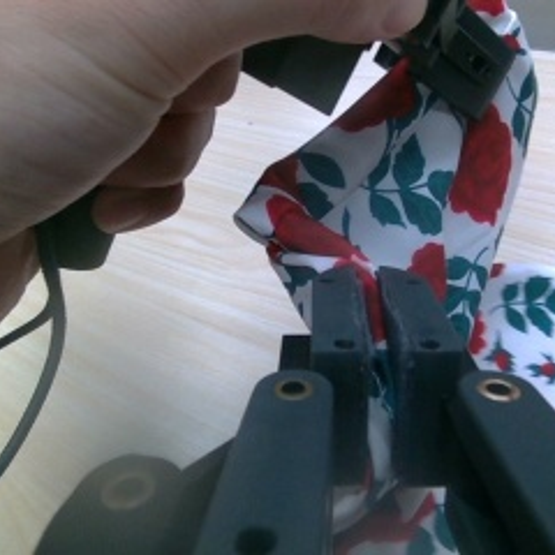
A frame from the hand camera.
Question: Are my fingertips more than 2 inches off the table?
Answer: yes

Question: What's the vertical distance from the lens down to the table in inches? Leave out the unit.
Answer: 7.5

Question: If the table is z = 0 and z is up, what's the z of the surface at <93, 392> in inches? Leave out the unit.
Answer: 0.0

